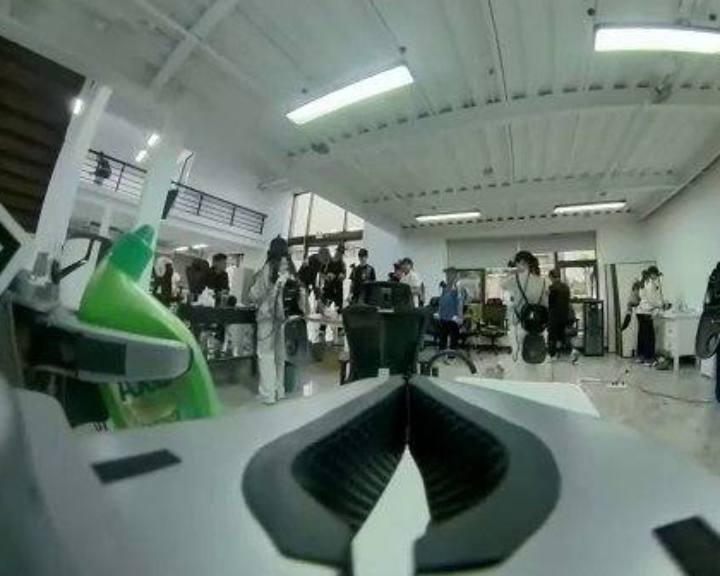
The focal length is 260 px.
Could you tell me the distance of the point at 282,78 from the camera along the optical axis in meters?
1.901

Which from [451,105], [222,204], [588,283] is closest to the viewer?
[451,105]

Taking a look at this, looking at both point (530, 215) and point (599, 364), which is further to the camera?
point (530, 215)

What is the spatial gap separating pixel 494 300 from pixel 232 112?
5.095m

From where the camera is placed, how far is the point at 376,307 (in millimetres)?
1538

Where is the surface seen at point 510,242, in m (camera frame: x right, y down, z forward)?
(2.883, -0.834, 4.404)

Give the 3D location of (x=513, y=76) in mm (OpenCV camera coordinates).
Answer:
(1223, -1745, 1468)

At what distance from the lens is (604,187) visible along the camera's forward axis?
8.378 ft

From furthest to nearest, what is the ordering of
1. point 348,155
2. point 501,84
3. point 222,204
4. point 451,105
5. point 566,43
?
point 222,204, point 348,155, point 451,105, point 501,84, point 566,43

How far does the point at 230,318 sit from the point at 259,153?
6.836 feet

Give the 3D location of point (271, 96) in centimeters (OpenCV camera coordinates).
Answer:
(-95.1, -185.0, 214.9)

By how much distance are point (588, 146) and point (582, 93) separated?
1.050 meters

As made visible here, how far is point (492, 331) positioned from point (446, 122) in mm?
4038

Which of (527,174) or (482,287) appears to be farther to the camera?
(482,287)

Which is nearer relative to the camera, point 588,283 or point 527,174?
point 527,174

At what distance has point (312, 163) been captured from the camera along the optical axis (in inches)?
124.89

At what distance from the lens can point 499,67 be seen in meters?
1.421

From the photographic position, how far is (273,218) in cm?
772.9

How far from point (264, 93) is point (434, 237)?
13.303 feet

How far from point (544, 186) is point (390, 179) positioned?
2.438 meters

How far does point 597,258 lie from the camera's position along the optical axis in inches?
142.05

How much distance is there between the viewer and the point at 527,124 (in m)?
2.006

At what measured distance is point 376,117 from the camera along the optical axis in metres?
2.379
